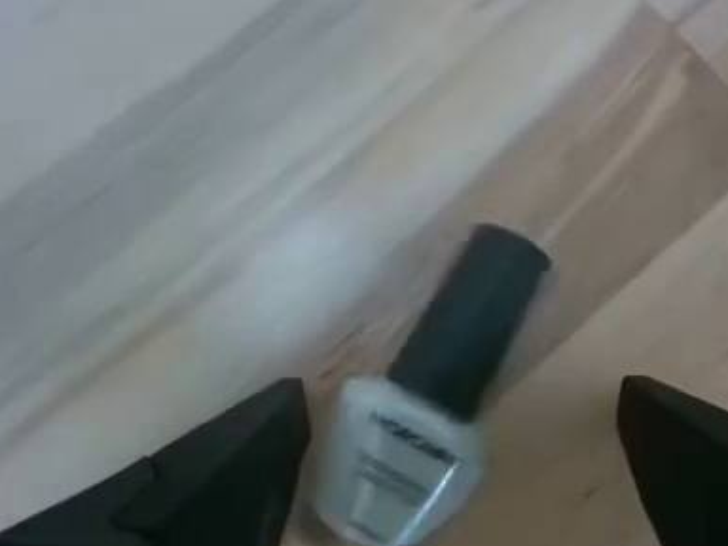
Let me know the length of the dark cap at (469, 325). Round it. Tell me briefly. Approximately 3 cm.
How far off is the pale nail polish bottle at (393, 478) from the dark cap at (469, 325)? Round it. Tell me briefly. I get 3 cm.
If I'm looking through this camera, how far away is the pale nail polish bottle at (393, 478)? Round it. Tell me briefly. Roughly 10 cm from the viewpoint.
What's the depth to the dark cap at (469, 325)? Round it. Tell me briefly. I'd estimate 11 cm.
